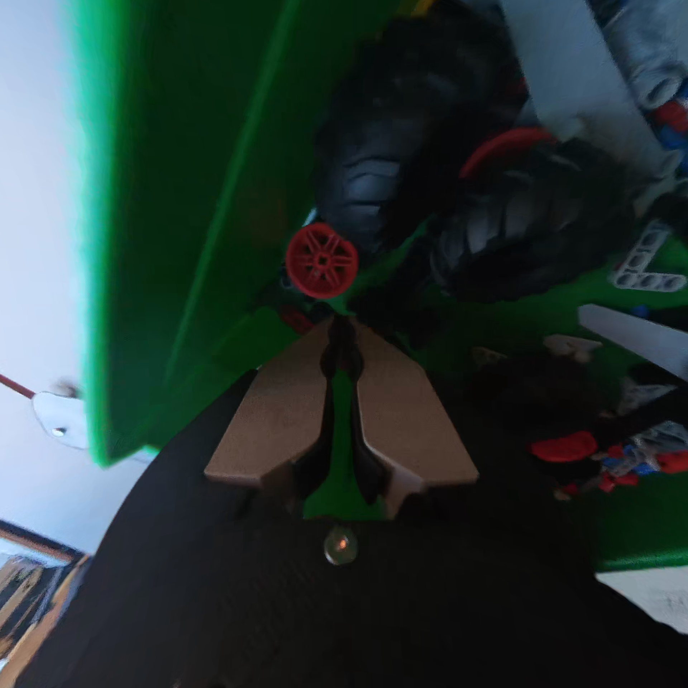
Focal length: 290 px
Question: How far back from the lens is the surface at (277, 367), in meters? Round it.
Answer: 0.10 m

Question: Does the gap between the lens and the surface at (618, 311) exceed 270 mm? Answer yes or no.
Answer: no

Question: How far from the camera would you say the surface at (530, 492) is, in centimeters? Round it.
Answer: 6 cm

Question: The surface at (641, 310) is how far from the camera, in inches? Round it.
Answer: 5 in

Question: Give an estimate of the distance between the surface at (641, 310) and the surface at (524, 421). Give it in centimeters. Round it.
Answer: 7 cm

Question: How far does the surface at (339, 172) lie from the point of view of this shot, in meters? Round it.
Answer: 0.07 m

